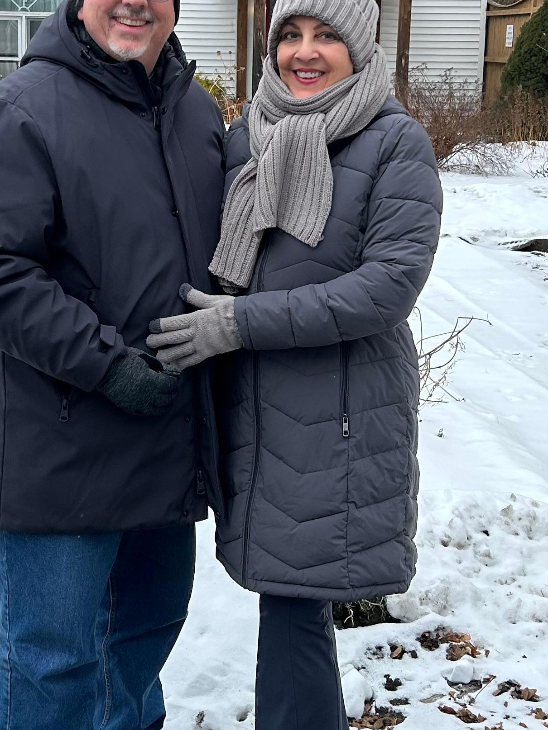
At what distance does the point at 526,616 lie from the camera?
3683 mm

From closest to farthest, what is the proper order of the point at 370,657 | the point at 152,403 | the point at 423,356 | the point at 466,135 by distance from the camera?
the point at 152,403 → the point at 370,657 → the point at 423,356 → the point at 466,135

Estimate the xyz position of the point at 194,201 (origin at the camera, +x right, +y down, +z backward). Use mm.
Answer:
(-172, -354, -2542)

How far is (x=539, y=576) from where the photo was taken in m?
3.85

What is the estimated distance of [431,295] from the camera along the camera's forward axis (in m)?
7.82

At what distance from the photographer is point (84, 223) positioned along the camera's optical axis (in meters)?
2.38

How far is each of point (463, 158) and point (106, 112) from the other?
11238 millimetres

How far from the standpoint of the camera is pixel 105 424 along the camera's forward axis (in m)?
2.44

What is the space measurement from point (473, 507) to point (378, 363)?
5.82 ft

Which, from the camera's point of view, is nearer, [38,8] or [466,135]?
[466,135]

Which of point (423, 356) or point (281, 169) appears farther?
point (423, 356)

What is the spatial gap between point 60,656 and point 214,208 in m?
0.99

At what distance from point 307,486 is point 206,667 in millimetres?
1121

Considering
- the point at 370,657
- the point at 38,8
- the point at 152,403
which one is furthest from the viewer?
the point at 38,8

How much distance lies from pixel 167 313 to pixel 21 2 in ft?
53.2

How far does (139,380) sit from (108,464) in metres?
0.22

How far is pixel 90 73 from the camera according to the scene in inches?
95.6

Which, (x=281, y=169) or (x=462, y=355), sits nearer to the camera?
(x=281, y=169)

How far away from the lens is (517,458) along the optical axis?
4.73 metres

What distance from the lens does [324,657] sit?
2.58 m

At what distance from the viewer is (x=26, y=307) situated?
2237 millimetres

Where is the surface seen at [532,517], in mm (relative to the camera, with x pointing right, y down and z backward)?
(856, 496, -4118)

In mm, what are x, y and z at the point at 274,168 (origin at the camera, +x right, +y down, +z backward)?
(1, -406, -2421)
